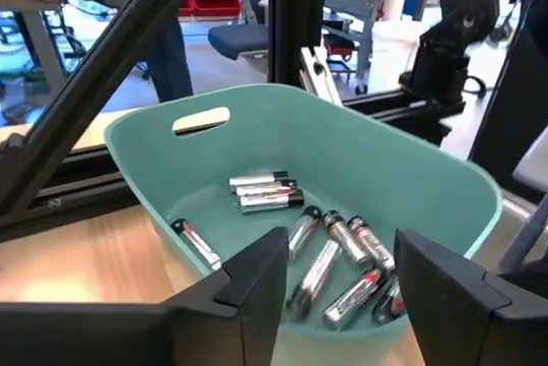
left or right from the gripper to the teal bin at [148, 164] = left
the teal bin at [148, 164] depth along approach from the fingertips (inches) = 4.3
